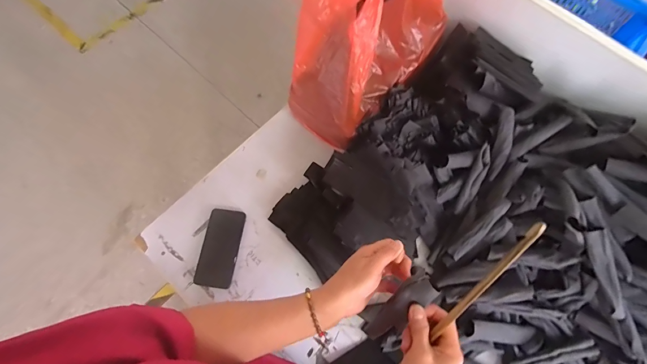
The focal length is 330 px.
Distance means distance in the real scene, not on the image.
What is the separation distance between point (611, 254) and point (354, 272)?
471 millimetres

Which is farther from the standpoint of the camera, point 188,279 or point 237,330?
point 188,279

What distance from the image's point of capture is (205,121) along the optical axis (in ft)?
6.006

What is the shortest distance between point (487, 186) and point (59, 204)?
2.118m

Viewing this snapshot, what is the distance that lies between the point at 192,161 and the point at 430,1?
4.867 ft

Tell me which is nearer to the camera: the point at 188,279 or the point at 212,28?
the point at 188,279

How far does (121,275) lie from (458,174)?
4.735 feet

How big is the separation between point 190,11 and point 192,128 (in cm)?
83.9

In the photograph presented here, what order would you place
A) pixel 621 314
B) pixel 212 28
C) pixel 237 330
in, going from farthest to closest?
pixel 212 28, pixel 621 314, pixel 237 330

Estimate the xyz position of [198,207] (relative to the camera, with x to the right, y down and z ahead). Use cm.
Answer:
(-28.4, 5.7, 76.1)

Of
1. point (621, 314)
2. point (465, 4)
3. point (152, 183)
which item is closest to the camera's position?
point (621, 314)

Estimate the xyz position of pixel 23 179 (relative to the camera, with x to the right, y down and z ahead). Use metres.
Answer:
(-1.641, -0.014, 1.831)

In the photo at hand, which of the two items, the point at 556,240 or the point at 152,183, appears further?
the point at 152,183

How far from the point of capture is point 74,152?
1918 mm

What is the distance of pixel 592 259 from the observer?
23.10 inches

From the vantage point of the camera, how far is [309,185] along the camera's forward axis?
29.48 inches

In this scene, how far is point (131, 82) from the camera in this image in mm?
1981

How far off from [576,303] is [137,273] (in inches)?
59.93

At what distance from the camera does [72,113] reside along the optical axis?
1986mm

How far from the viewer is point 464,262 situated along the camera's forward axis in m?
0.675

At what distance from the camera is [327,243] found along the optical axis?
67.6 cm

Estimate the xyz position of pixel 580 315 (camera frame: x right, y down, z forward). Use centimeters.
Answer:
(48.2, 25.1, 62.8)

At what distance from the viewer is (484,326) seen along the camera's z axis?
26.21 inches
